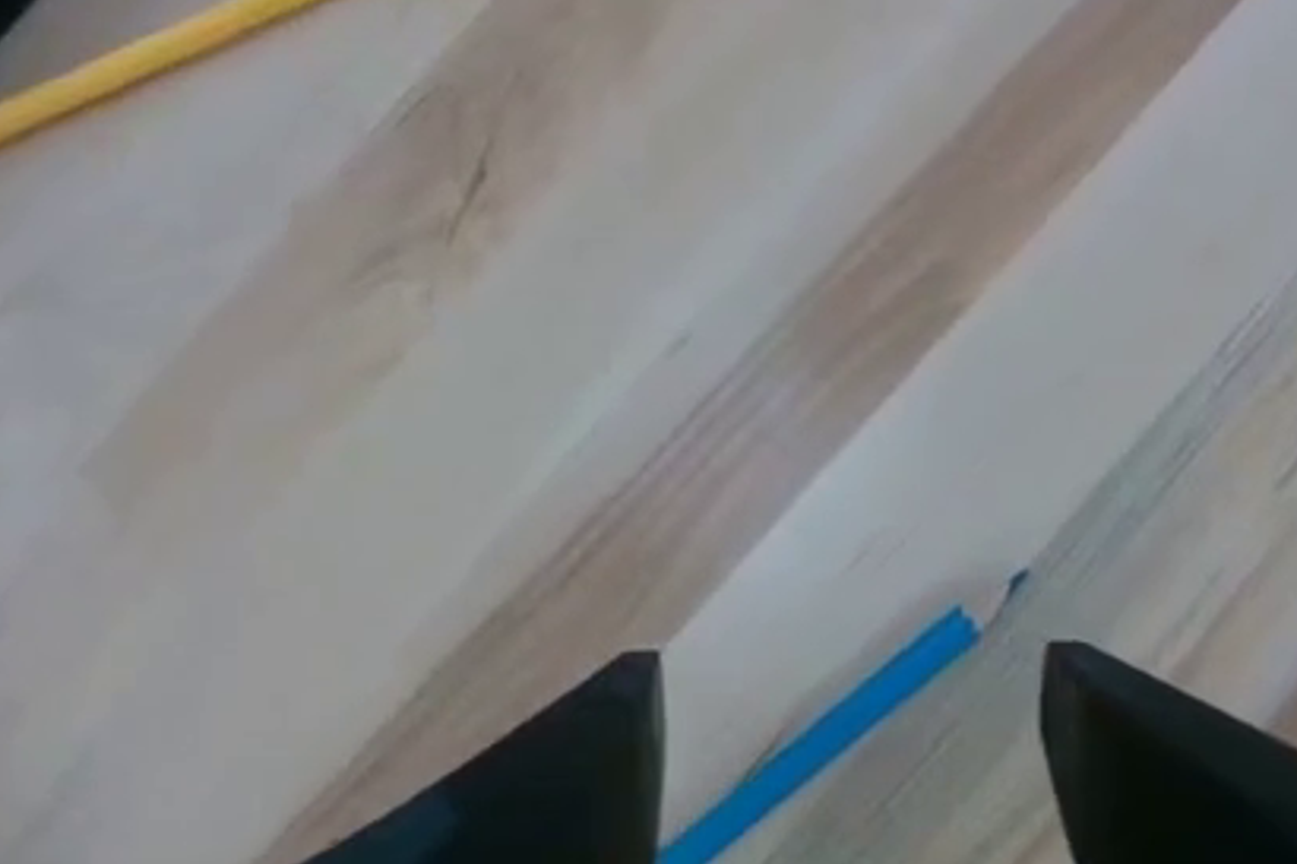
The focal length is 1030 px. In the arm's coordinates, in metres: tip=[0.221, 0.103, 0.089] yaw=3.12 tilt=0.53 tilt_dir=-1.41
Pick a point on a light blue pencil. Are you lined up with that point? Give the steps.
Light blue pencil: at (950, 634)
Going straight down, the gripper lands at: (856, 693)
Error right in the image ≈ 0.019 m
Error up in the image ≈ 0.011 m
Image right, in the arm's axes = (cos(yaw), sin(yaw)) = (cos(3.12), sin(3.12)) = (-1.000, 0.022)
Image up, in the arm's axes = (-sin(yaw), cos(yaw)) = (-0.022, -1.000)
Move = error right × image right + error up × image up = 0.019 × (-1.000, 0.022) + 0.011 × (-0.022, -1.000) = (-0.019, -0.011) m
Goal = tip + move = (0.221, 0.103) + (-0.019, -0.011) = (0.202, 0.092) m
Length of the move = √((-0.019)² + (-0.011)²) = 0.022 m
Lined up (within 0.02 m)? 0.022 ≥ 0.02, so no
